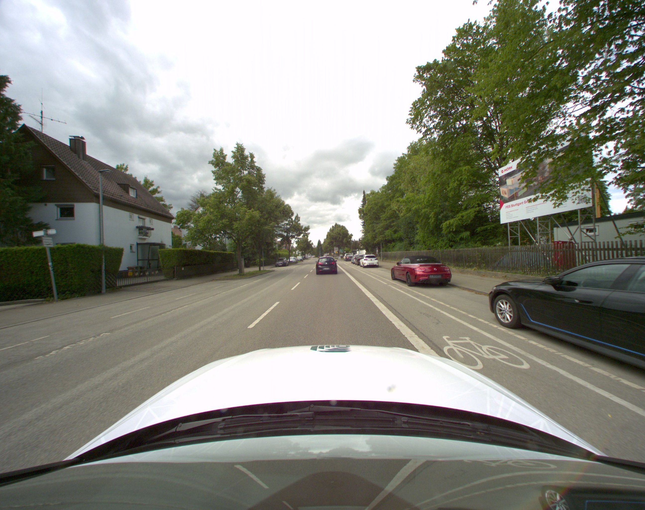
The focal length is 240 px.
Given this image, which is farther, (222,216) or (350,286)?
(222,216)

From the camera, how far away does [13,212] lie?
46.5 feet

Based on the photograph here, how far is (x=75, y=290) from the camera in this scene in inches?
442

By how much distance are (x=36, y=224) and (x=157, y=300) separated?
14946 mm

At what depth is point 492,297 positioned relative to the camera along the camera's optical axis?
543 cm

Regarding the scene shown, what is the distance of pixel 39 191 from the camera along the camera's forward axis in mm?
16095

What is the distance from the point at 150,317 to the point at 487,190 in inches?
782

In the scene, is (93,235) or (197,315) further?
(93,235)

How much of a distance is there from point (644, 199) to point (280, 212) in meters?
20.9

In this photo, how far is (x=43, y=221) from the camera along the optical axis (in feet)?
54.7

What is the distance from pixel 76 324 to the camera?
6649mm

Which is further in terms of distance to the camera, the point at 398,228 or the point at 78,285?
the point at 398,228

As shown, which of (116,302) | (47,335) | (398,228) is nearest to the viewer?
(47,335)

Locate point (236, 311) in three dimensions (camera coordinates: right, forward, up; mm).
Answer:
(-2677, 7140, -1678)

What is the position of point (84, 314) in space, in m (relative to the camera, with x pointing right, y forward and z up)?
(-8.18, 8.13, -2.01)

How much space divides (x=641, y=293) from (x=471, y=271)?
12.1m

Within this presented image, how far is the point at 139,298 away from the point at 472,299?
1390 centimetres

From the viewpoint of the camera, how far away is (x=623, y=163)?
21.0 ft

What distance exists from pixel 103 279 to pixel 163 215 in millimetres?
15228

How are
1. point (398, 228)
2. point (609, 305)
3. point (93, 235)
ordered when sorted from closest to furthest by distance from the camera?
point (609, 305), point (93, 235), point (398, 228)

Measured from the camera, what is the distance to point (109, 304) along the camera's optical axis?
980 cm

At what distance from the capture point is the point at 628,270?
10.1ft

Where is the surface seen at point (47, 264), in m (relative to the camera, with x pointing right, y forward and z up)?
(-12.48, 10.77, -0.49)
